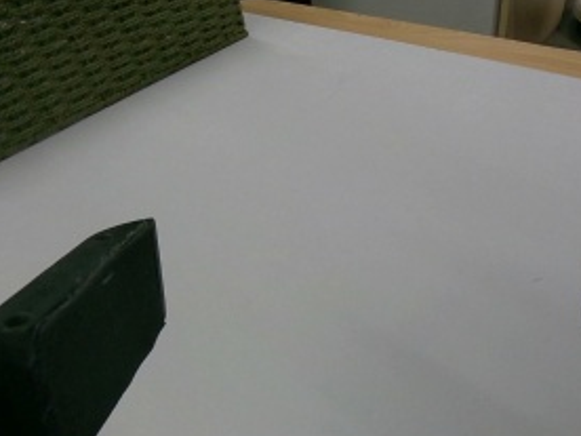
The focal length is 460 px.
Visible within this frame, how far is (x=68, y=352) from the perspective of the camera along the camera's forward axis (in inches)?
2.64

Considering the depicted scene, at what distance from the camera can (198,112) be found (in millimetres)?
424

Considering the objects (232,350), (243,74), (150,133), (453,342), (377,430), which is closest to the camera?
(377,430)

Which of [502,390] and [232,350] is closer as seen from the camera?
[502,390]

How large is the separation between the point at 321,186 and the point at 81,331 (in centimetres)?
25.3

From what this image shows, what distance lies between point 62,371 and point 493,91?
38.0cm

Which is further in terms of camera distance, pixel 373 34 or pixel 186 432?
pixel 373 34

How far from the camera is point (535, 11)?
4.871ft

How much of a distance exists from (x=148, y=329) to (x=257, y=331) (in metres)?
0.153

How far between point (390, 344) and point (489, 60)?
0.356 metres

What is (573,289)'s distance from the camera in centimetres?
21.7

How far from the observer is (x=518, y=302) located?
0.218 metres

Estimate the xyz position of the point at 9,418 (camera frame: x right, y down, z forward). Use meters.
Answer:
(-0.037, 0.026, 0.064)

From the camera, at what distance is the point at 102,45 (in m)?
0.438

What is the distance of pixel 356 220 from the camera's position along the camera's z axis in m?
0.283

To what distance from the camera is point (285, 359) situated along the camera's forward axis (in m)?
0.223

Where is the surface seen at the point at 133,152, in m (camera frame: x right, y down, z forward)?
(-0.129, -0.054, 0.391)

